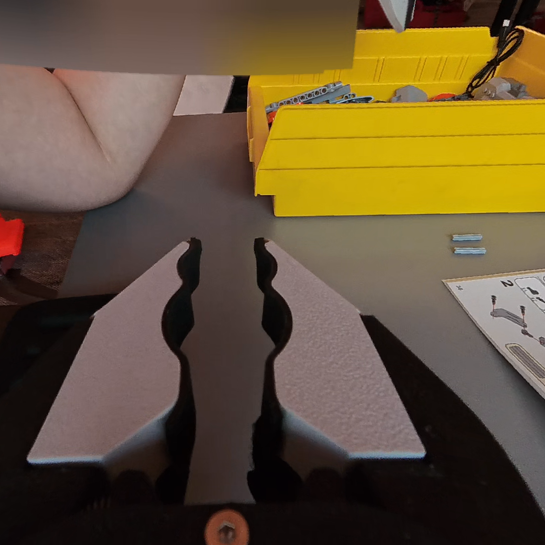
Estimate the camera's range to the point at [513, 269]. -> 30.4 centimeters
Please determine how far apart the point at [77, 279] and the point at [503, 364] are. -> 29.0 centimeters
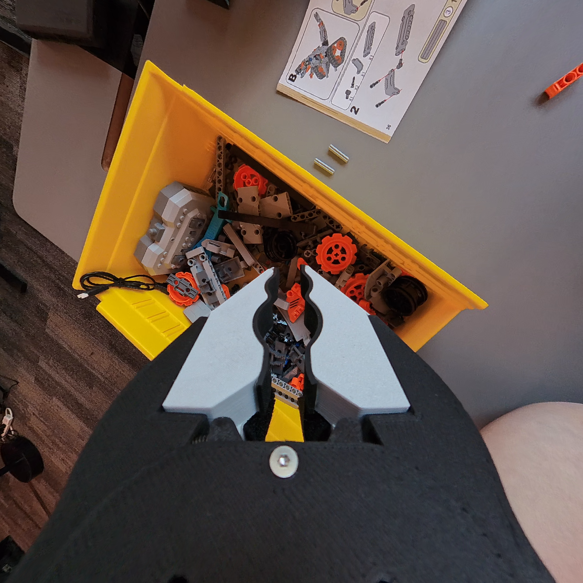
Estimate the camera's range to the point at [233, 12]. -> 24.3 centimeters
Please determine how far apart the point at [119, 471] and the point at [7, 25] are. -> 226.9 centimeters
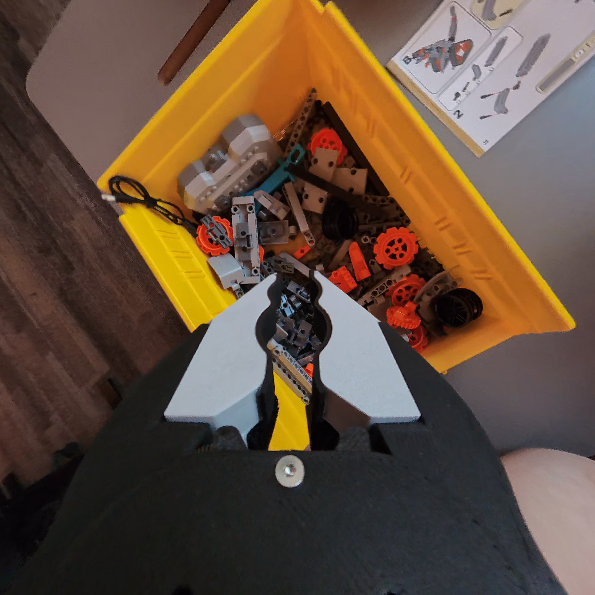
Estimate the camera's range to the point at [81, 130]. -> 32.7 centimeters
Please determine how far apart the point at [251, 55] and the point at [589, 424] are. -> 42.6 centimeters
